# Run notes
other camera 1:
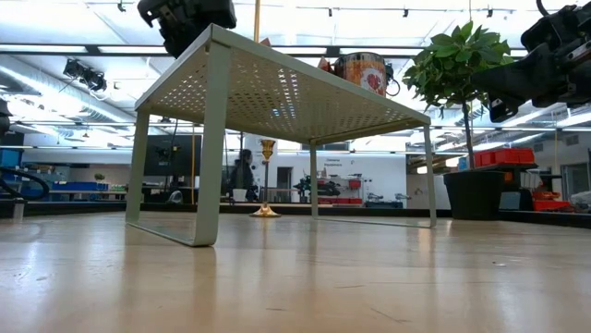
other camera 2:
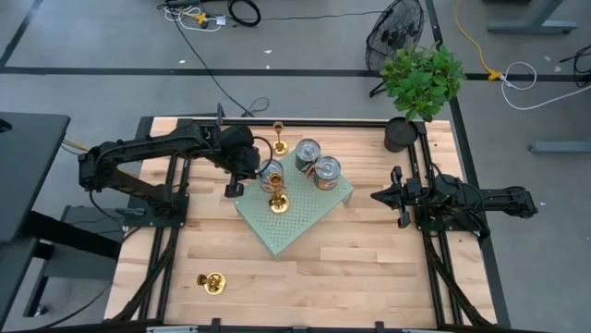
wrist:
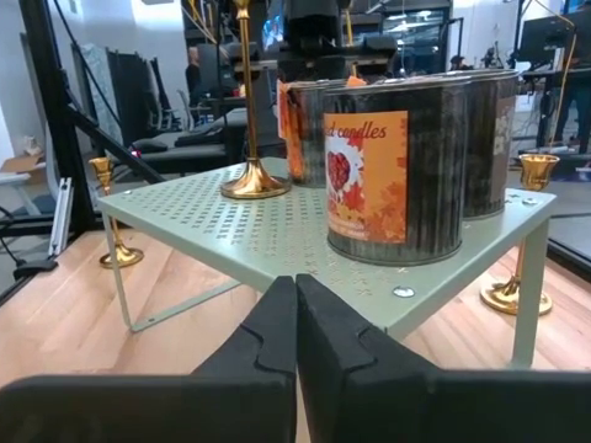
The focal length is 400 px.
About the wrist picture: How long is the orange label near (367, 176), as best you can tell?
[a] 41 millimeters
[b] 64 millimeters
b
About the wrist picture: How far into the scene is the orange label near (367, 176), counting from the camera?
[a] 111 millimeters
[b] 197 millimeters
b
